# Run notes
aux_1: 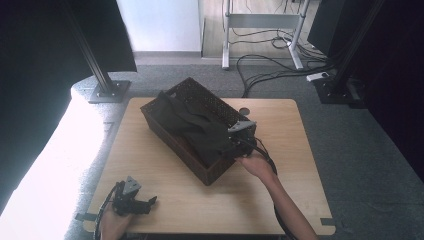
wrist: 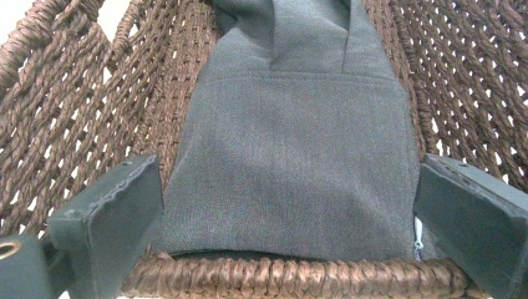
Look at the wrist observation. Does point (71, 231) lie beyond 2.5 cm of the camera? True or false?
True

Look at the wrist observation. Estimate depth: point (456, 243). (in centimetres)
7.5

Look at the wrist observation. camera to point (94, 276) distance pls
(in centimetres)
5.9

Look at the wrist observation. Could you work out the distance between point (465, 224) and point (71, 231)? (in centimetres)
9.6

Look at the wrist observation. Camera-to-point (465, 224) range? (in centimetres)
7.2

